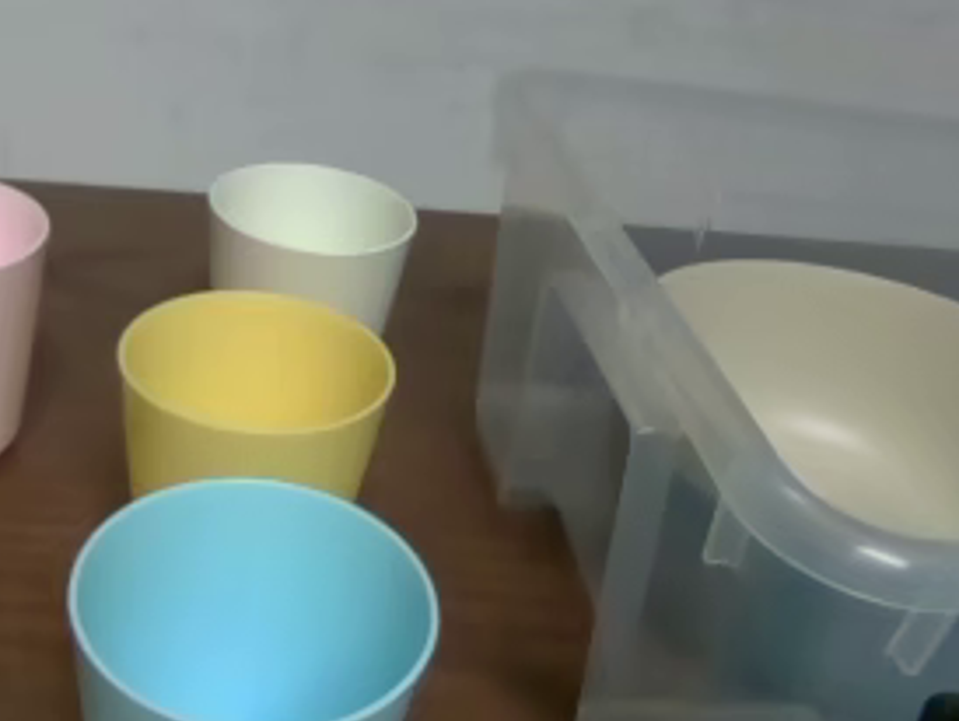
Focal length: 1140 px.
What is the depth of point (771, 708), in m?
0.225
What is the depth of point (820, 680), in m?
0.212
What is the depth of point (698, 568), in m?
0.237
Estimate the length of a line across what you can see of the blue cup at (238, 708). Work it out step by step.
True size ≈ 6.1 cm
Opposite edges: (85, 708), (404, 708)
Size in the image = 404 - 85 = 319 px
